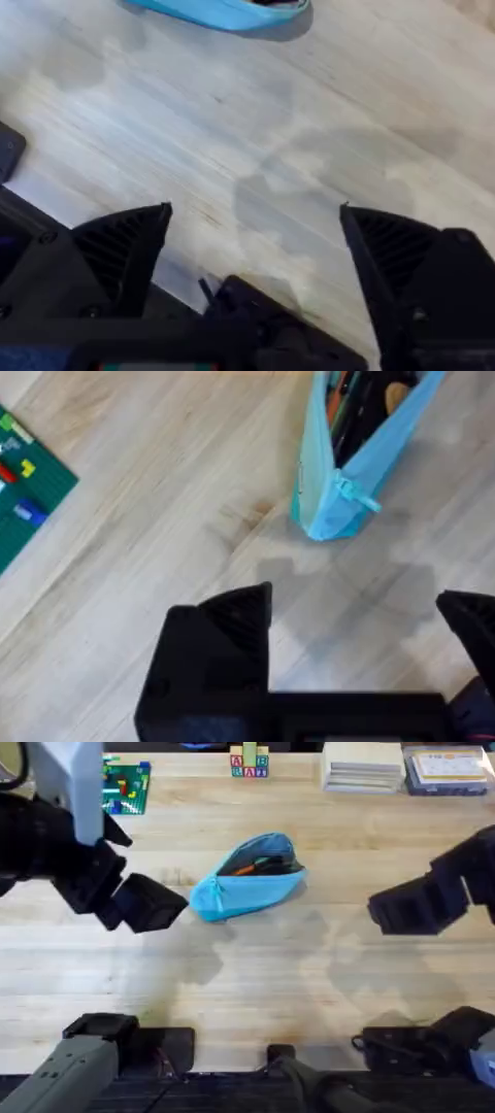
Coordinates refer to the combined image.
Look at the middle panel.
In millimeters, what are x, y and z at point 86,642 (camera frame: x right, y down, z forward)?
(-194, 104, 468)

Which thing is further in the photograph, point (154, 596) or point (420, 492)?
point (154, 596)

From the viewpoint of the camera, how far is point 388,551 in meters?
0.41

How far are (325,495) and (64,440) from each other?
329 millimetres

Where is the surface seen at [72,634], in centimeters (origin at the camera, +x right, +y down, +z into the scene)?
(-21.1, 9.5, 47.1)

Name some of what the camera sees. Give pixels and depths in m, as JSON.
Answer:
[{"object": "pens", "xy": [356, 412], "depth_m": 0.371}]

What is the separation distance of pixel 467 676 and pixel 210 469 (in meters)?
0.37

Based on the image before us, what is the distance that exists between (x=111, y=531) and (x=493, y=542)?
0.43 meters

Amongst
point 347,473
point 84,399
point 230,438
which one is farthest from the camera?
point 84,399

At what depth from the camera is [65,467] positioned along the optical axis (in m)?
0.47

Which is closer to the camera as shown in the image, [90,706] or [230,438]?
[230,438]

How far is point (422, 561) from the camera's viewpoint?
0.40m

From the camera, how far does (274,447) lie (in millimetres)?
423

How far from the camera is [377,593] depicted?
16.06 inches

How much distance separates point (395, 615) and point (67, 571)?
0.39 meters

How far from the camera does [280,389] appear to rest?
420 mm

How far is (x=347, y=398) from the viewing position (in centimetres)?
37.4

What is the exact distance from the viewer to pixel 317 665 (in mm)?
421
